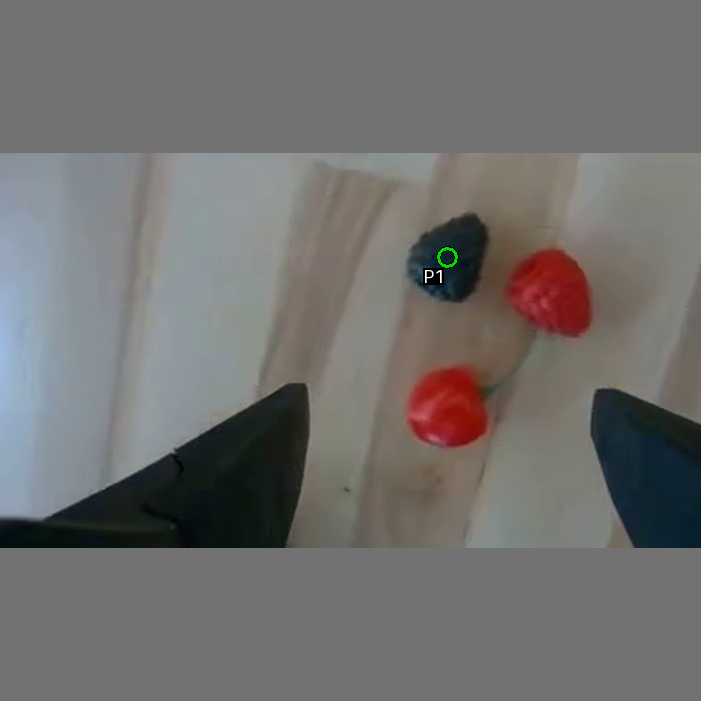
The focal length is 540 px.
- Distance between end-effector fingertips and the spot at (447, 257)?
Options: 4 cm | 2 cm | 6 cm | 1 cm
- 6 cm
